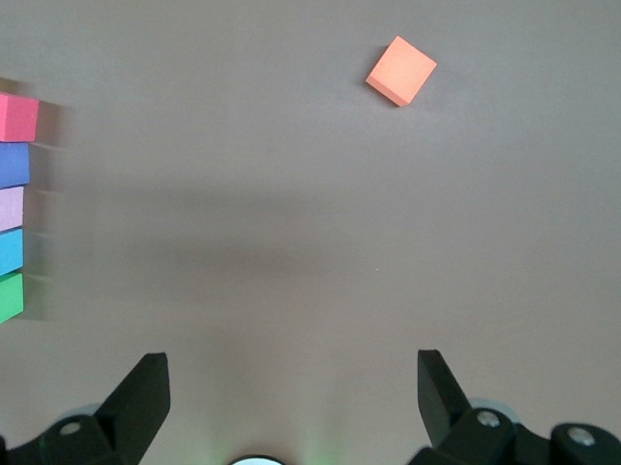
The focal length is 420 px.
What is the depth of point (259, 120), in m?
0.60
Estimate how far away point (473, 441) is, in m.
0.10
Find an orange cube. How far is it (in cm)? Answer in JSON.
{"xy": [402, 71], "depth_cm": 52.8}
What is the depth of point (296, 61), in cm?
58.5
